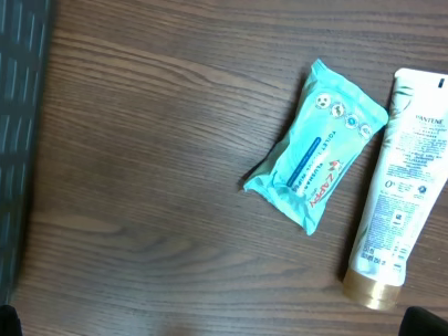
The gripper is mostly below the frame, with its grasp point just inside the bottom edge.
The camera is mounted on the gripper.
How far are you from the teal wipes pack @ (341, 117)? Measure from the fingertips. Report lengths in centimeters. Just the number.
26.0
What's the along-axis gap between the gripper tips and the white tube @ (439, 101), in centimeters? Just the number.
25.3
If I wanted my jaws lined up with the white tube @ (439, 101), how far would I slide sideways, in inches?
8.3 right
